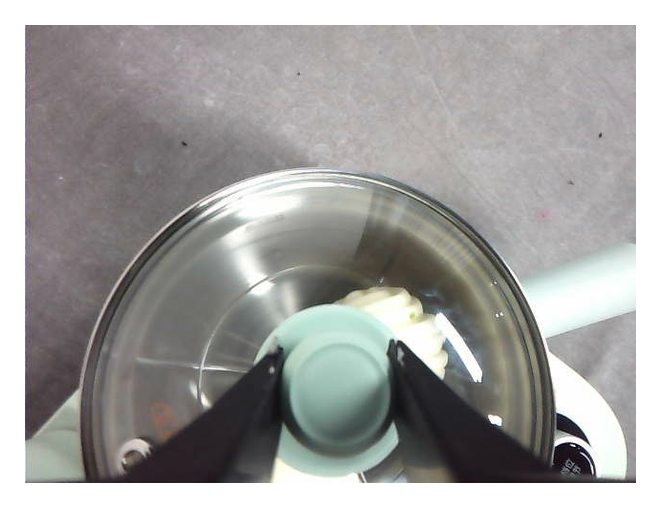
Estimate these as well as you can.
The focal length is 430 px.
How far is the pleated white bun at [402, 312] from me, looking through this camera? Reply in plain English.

The camera is 17.9 centimeters from the pleated white bun at [402, 312].

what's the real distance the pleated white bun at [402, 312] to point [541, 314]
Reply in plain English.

About 6.2 centimeters, straight-line.

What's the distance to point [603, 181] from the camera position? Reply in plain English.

Approximately 34.1 centimeters.

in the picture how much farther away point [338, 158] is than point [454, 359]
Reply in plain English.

I'd say 15.3 centimeters.

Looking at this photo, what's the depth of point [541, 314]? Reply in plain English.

Roughly 18.9 centimeters.

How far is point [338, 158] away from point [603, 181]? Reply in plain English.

roughly 20.8 centimeters

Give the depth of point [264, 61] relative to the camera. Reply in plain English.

The camera is 34.0 centimeters from point [264, 61].

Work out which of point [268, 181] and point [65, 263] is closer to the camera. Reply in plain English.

It's point [268, 181].

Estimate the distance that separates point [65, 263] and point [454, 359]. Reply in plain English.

That's roughly 25.8 centimeters.

